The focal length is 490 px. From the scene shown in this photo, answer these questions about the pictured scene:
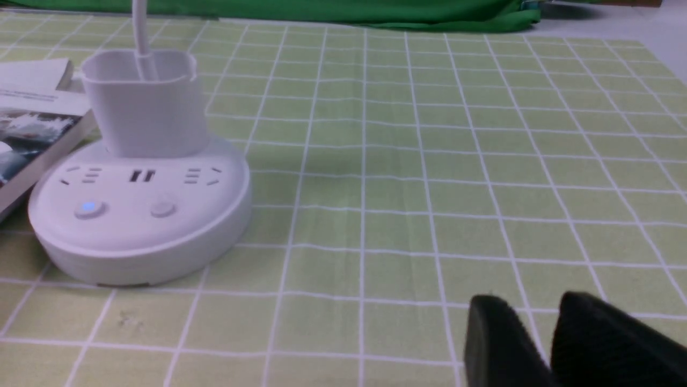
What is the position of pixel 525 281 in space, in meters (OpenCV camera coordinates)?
(0.107, 0.050, 0.305)

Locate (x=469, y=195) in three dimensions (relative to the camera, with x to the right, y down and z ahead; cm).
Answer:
(8.7, -0.5, 36.6)

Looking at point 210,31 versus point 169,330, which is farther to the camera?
point 210,31

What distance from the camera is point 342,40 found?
0.57 metres

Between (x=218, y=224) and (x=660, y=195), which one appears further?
(x=660, y=195)

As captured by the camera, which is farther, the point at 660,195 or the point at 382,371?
the point at 660,195

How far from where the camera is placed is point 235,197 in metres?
0.31

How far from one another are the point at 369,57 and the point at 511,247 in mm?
300

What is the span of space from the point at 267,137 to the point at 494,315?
1.114ft

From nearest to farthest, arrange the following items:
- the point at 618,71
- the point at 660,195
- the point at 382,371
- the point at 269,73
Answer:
1. the point at 382,371
2. the point at 660,195
3. the point at 269,73
4. the point at 618,71

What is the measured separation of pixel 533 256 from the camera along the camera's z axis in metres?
0.32

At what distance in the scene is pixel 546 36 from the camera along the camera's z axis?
0.61 metres

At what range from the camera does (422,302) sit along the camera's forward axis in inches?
11.36

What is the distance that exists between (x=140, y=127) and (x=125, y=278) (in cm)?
9.9

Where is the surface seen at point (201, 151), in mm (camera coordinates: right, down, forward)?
(-106, -36, 340)

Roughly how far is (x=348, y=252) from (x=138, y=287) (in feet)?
0.42

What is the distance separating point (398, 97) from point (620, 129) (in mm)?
205

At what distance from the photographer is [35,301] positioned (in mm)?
276

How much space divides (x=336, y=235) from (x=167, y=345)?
0.12 m

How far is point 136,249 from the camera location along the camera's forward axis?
0.28 meters

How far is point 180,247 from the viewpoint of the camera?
0.28m

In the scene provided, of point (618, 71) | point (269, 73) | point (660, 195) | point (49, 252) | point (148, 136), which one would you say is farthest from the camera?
point (618, 71)

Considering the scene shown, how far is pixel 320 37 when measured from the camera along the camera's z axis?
57.7 cm
